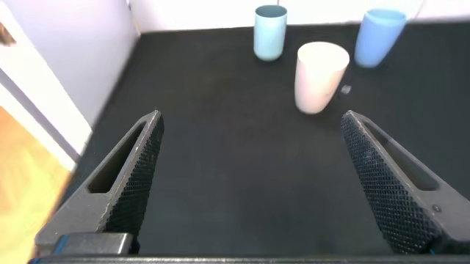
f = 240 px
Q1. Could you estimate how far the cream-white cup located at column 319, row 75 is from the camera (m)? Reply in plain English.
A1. In camera coordinates, the cream-white cup located at column 319, row 75 has a depth of 0.356m.

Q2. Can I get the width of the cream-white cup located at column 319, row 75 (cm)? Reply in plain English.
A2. The true width of the cream-white cup located at column 319, row 75 is 7.1cm.

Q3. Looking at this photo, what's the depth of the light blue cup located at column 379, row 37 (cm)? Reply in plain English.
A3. From the lens, the light blue cup located at column 379, row 37 is about 45.2cm away.

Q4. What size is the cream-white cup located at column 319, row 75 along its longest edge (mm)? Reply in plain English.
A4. The span of the cream-white cup located at column 319, row 75 along its longest direction is 119mm.

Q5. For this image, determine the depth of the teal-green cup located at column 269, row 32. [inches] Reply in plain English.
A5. The teal-green cup located at column 269, row 32 lies at roughly 19.4in from the camera.

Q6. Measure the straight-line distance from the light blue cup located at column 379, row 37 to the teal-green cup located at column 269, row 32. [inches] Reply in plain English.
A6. Measured point to point, the light blue cup located at column 379, row 37 and the teal-green cup located at column 269, row 32 are 8.3in apart.

